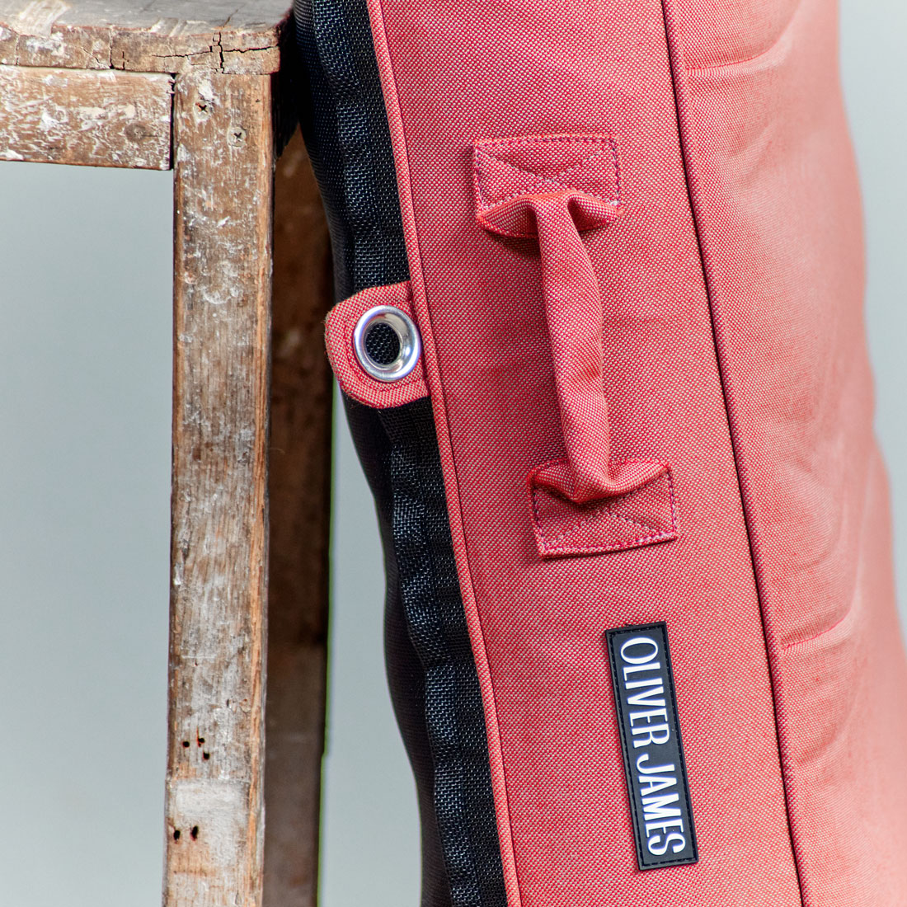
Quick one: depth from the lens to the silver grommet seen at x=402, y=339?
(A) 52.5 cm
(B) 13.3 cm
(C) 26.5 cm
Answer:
A
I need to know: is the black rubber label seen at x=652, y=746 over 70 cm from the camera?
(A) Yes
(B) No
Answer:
B
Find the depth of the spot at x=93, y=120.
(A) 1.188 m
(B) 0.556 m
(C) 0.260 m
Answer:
B
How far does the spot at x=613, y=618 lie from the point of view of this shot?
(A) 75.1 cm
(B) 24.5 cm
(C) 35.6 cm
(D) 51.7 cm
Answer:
D
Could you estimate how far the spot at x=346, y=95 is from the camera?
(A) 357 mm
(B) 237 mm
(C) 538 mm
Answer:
C
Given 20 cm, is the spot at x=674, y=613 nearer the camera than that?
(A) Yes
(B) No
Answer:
B
